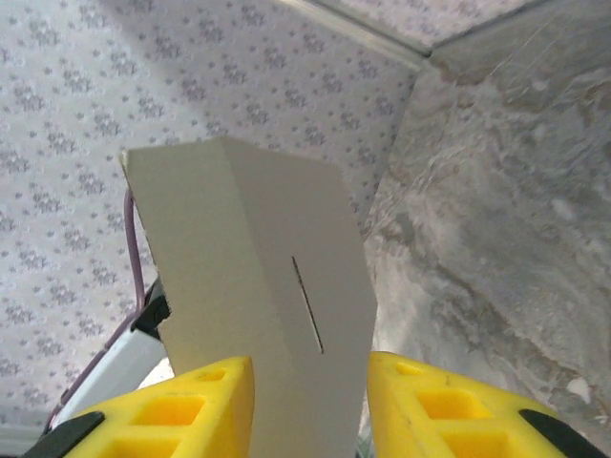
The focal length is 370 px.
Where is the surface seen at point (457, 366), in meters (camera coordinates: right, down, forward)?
(0.192, 0.175, 0.471)

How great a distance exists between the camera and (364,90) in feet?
2.650

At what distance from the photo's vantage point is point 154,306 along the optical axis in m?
0.407

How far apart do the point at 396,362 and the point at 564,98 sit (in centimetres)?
48.3

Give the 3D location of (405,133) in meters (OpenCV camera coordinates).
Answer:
(0.202, -0.198, 0.762)

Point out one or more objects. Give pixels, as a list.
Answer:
- box [259,268]

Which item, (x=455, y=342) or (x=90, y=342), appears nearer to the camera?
(x=455, y=342)

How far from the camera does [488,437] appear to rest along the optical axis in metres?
0.059

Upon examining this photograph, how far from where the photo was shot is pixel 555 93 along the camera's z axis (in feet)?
1.461

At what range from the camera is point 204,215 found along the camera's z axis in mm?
130

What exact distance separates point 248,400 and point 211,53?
0.756 m

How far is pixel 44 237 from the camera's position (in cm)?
70.8

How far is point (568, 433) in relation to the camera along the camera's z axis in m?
0.057

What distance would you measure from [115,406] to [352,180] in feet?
2.629

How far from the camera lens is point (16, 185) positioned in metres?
0.678

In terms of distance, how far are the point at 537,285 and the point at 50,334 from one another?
0.858 meters

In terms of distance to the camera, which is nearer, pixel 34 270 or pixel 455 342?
pixel 455 342

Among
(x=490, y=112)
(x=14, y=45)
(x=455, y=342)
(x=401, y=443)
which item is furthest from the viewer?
(x=14, y=45)
